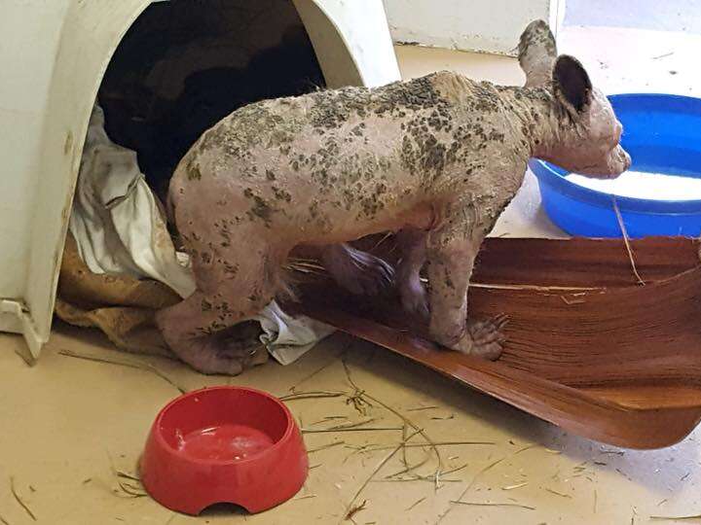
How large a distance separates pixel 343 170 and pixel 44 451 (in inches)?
30.1

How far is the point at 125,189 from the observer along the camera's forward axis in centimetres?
229

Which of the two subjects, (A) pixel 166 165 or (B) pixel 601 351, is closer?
(B) pixel 601 351

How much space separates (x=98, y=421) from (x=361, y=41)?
0.99m

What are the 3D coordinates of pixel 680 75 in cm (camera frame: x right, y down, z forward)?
(121, -69, 383)

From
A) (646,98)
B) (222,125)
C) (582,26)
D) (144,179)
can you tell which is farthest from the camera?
(582,26)

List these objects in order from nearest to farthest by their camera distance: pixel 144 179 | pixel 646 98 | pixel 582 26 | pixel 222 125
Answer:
pixel 222 125 → pixel 144 179 → pixel 646 98 → pixel 582 26

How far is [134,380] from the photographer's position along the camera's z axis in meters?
2.16

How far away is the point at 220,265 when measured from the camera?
1968 mm

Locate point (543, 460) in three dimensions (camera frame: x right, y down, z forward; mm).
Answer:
(361, 370, 1950)

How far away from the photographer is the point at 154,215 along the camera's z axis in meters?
2.27

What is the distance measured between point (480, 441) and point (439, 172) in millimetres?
519

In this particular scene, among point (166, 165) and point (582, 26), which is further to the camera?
point (582, 26)

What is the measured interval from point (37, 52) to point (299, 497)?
3.34ft

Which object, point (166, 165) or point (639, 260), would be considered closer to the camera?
point (639, 260)

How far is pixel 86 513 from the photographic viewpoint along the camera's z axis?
1.82 meters

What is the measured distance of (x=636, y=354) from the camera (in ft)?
6.56

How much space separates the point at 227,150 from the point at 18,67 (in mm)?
520

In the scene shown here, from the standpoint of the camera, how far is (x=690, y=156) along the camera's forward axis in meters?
2.96

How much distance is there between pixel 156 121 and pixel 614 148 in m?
1.26

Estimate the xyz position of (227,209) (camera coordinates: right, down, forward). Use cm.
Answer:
(-22, -10, 190)

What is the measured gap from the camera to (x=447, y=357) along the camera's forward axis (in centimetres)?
209

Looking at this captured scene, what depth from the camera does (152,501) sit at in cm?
184
